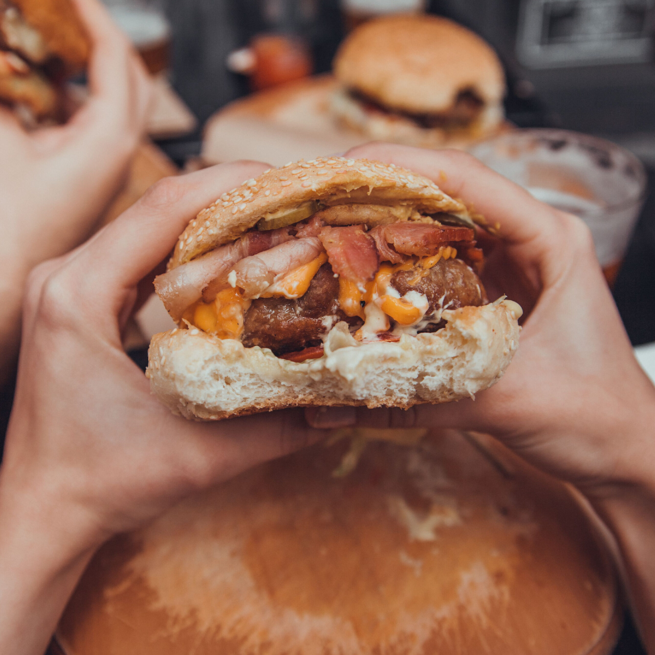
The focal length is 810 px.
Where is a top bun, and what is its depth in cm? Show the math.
Location: (307, 188)
Endpoints: (186, 227), (430, 180)
Apparent span = √((430 − 186)² + (227 − 180)²) = 248 px
Physical span ≈ 7.4 cm
Distance = focal length × physical span / apparent span = 810 × 7.4 / 248 = 24.2 cm
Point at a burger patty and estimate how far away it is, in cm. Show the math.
Location: (324, 303)
Endpoints: (243, 328), (479, 279)
Apparent span = √((479 − 243)² + (328 − 279)²) = 241 px
Physical span ≈ 7.3 cm
Distance = focal length × physical span / apparent span = 810 × 7.3 / 241 = 24.5 cm
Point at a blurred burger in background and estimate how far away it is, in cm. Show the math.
Location: (419, 82)
Endpoints: (334, 68), (503, 96)
Apparent span = √((503 − 334)² + (96 − 68)²) = 171 px
Physical span ≈ 12.4 cm
Distance = focal length × physical span / apparent span = 810 × 12.4 / 171 = 58.7 cm
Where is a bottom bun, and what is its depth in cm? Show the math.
Location: (340, 368)
Endpoints: (151, 384), (515, 350)
Apparent span = √((515 − 151)² + (384 − 350)²) = 366 px
Physical span ≈ 10.3 cm
Distance = focal length × physical span / apparent span = 810 × 10.3 / 366 = 22.8 cm
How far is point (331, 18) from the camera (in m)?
0.827
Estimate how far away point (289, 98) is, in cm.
64.5
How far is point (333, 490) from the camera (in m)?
0.313
